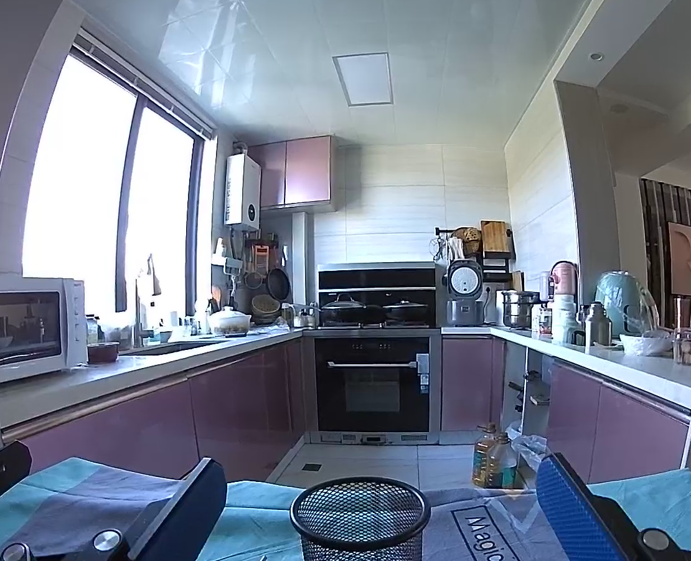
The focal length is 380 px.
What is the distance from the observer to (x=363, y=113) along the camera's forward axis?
244.8cm

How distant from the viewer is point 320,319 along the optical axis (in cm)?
269.5

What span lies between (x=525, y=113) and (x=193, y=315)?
2542mm

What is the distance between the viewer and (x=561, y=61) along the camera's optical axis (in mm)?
1496

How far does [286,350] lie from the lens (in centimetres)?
220.0

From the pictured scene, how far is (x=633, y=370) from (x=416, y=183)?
2450 millimetres

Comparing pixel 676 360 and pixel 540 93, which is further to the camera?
pixel 540 93

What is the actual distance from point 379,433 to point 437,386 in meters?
0.496

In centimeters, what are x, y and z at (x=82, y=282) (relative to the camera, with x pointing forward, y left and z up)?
(90.9, 75.2, 3.5)

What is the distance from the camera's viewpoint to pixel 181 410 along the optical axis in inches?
41.38

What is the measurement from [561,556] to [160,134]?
97.45 inches

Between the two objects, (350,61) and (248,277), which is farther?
(248,277)

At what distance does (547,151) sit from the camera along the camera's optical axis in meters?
1.885

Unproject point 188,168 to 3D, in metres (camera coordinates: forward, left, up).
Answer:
(2.364, 1.052, 0.791)

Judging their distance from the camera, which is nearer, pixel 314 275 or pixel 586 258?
pixel 586 258

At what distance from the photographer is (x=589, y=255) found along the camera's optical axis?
155.8 centimetres

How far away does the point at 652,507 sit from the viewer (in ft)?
0.808

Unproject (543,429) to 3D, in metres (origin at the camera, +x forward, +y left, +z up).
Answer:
(1.444, -0.887, -0.638)

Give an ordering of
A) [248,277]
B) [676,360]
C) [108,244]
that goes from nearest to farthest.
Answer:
1. [676,360]
2. [108,244]
3. [248,277]

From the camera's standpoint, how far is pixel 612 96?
1.773 m

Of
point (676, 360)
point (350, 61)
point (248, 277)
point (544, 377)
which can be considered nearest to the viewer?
point (676, 360)

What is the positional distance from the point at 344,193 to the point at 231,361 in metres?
1.893

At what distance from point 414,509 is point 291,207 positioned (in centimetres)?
276.2
